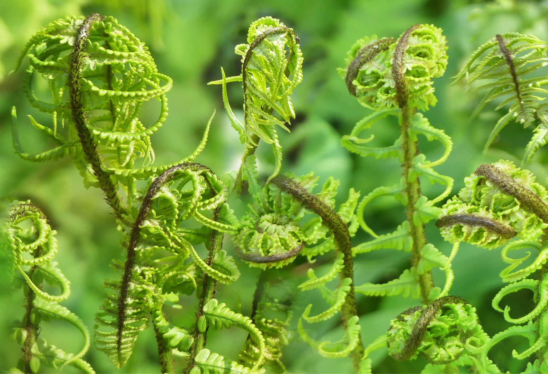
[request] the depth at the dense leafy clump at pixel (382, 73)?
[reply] ~11.0 inches
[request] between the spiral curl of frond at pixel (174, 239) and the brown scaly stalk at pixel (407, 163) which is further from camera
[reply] the brown scaly stalk
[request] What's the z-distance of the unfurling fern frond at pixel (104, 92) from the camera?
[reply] ~9.3 inches
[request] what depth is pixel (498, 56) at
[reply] ~11.4 inches
